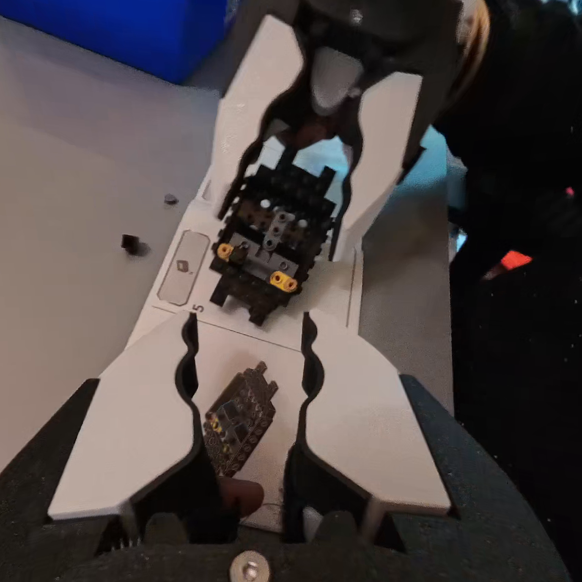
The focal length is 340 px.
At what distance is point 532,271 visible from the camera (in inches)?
10.69

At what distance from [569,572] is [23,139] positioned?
0.40 metres

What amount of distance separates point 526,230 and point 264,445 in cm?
38.9

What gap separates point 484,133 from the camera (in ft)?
1.04

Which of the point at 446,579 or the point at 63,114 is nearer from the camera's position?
the point at 446,579

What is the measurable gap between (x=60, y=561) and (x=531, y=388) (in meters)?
0.23

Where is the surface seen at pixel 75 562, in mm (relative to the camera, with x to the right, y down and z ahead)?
(-34, 43, 45)

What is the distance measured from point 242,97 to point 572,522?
10.00 inches

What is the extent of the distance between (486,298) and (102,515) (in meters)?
0.29

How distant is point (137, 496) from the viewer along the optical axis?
56 millimetres

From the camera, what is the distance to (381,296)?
0.25m

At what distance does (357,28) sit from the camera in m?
0.18

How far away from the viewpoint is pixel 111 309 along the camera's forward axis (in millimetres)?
180

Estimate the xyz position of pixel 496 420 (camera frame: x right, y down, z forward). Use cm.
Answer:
(11.6, 7.6, 20.2)

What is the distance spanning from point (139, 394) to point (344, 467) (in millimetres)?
53

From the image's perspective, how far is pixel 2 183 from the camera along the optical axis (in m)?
0.21

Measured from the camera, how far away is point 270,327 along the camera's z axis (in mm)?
204

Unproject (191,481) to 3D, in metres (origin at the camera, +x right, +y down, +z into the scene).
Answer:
(-0.021, 0.041, 0.065)

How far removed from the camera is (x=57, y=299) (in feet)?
0.57
